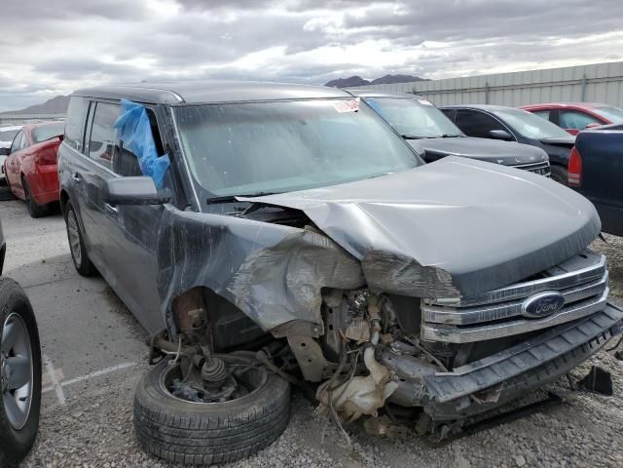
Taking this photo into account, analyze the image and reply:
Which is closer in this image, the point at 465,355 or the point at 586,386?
the point at 465,355

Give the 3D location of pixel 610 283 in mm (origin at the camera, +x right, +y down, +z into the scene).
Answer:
(2645, 434, 4938)

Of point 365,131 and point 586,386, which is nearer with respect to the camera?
point 586,386

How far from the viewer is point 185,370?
2.97 metres

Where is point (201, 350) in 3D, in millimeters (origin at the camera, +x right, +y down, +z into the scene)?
(-560, 595, 2857)

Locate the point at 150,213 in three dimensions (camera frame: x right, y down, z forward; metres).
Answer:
(-0.92, -0.12, 3.21)

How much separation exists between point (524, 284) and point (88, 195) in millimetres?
3567

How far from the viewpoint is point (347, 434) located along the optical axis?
266 cm

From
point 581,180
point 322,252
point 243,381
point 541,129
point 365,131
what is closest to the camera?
point 322,252

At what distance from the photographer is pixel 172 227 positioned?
2.81 metres

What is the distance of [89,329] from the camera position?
4.48m

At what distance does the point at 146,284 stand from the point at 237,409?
3.94 feet

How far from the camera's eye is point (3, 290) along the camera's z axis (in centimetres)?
278

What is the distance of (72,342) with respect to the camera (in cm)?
425

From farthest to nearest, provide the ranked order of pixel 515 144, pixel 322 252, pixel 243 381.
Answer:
pixel 515 144 → pixel 243 381 → pixel 322 252

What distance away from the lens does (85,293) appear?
5254mm

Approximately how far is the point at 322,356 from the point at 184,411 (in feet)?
2.25

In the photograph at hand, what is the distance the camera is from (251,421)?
2.58 meters

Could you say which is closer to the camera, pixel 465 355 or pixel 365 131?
pixel 465 355

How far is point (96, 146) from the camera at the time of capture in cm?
450

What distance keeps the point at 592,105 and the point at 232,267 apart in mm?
9480

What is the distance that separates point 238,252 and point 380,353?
74cm

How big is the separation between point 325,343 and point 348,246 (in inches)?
19.0
